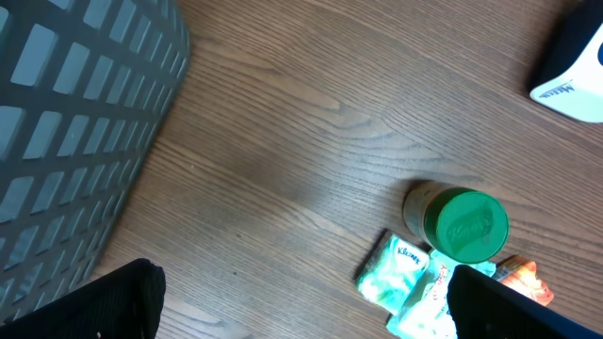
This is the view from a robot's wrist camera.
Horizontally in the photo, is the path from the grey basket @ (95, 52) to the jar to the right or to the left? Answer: right
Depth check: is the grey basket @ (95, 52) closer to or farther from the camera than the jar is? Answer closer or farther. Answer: closer
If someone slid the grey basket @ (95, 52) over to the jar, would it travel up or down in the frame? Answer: down
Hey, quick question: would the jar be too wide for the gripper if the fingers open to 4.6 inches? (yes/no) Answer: no
